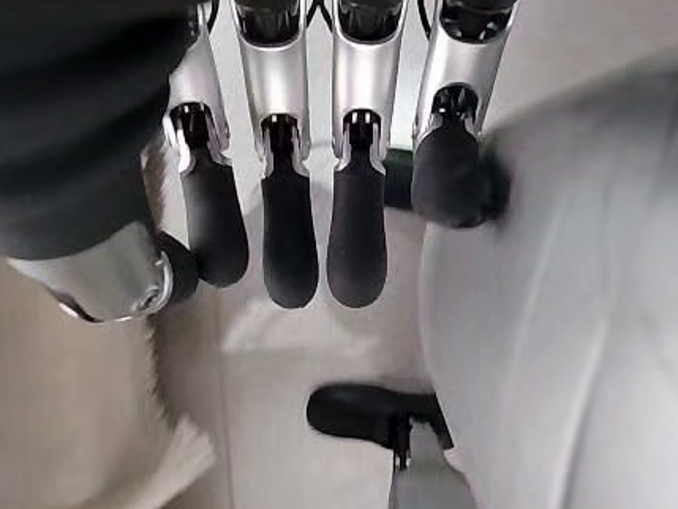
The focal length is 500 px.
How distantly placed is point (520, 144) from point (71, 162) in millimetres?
110

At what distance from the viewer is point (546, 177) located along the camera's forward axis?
136mm

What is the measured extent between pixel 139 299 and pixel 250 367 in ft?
1.785

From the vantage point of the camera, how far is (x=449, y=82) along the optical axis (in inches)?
4.80

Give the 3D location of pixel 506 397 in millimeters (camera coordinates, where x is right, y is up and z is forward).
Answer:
(49, -43, 152)

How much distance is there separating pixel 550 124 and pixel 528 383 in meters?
0.070

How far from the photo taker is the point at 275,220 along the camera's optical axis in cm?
14.6

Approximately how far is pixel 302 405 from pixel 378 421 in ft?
0.326

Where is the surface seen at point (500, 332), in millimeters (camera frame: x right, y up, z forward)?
(48, -24, 155)

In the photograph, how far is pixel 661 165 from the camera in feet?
0.335

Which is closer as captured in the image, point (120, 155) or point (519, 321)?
point (120, 155)

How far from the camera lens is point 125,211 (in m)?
0.088

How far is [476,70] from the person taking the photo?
0.120m

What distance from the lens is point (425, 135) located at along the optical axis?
0.408 ft

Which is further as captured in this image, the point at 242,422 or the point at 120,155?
the point at 242,422

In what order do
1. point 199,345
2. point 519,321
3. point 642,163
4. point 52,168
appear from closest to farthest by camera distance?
point 52,168 → point 642,163 → point 519,321 → point 199,345

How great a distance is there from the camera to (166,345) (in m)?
0.625

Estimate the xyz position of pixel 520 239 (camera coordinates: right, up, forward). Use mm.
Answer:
(53, 4, 152)

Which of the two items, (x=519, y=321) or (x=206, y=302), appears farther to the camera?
(x=206, y=302)

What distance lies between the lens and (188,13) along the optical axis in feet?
0.231

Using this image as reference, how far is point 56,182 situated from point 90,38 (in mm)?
24

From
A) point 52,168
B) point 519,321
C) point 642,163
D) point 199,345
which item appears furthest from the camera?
point 199,345

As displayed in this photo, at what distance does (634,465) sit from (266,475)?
0.626m
